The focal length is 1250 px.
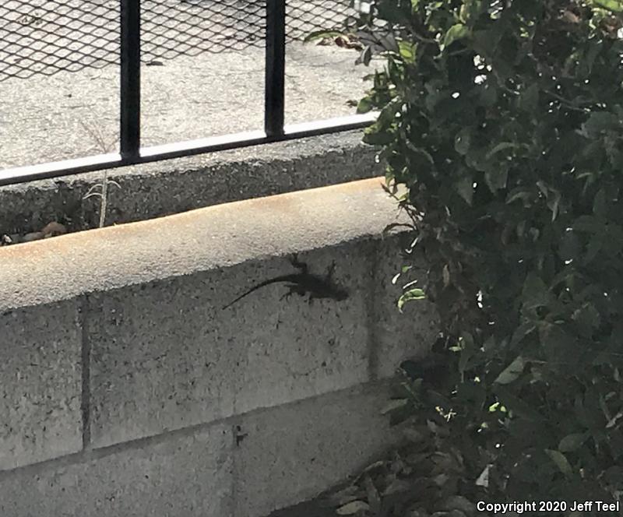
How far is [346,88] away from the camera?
3.83 metres

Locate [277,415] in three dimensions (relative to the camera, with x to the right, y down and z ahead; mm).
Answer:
(-77, 356, 2828)

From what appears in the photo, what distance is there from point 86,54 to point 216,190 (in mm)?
758

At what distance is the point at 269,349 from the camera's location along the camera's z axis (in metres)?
2.73

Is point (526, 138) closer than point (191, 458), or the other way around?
point (526, 138)

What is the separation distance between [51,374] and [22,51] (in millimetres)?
1494

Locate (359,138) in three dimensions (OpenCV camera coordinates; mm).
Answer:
(124, -309, 3221)

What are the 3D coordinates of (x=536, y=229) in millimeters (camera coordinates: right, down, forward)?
(413, -54, 2291)

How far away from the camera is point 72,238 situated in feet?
8.73

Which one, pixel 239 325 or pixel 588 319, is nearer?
pixel 588 319

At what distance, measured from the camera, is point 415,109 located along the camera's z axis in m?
2.43

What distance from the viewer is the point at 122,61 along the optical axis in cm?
283

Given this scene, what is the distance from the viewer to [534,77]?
216 cm

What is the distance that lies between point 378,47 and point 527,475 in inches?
35.3

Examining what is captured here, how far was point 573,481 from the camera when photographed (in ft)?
7.64

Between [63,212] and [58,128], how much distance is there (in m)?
0.51

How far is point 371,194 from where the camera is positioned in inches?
116

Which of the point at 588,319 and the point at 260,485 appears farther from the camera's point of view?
the point at 260,485

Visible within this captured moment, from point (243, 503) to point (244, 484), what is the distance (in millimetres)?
49

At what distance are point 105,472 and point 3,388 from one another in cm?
33

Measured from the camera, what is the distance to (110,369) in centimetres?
254
